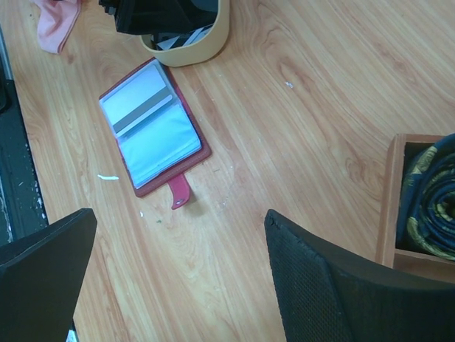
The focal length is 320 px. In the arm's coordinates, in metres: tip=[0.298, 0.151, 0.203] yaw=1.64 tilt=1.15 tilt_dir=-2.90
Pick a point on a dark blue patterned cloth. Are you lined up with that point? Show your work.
Dark blue patterned cloth: at (450, 214)
Where the gripper would land if it went straight down: (251, 238)
Offset right in the image: about 0.152 m
Offset up in the image: about 0.011 m
Image right, in the arm's axes = (cos(yaw), sin(yaw)) = (cos(1.64), sin(1.64)) = (-0.069, 0.998)
Image up, in the arm's axes = (-sin(yaw), cos(yaw)) = (-0.998, -0.069)
Move = offset right * image right + offset up * image up = 0.152 * (-0.069, 0.998) + 0.011 * (-0.998, -0.069) = (-0.021, 0.151) m
New position = tip + move = (0.298, 0.151) + (-0.021, 0.151) = (0.277, 0.302) m
Length of the move = sqrt((-0.021)^2 + 0.151^2) = 0.152 m
Lined up (within 0.02 m)? 0.152 >= 0.02, so no
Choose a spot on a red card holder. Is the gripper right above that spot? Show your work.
Red card holder: at (172, 176)
Where the gripper would land if it went straight down: (251, 238)
Offset right in the image: about -0.086 m
Offset up in the image: about 0.071 m
Image right, in the arm's axes = (cos(yaw), sin(yaw)) = (cos(1.64), sin(1.64)) = (-0.069, 0.998)
Image up, in the arm's axes = (-sin(yaw), cos(yaw)) = (-0.998, -0.069)
Move = offset right * image right + offset up * image up = -0.086 * (-0.069, 0.998) + 0.071 * (-0.998, -0.069) = (-0.065, -0.091) m
New position = tip + move = (0.298, 0.151) + (-0.065, -0.091) = (0.233, 0.060) m
Length of the move = sqrt((-0.065)^2 + (-0.091)^2) = 0.112 m
Lined up (within 0.02 m)? 0.112 >= 0.02, so no
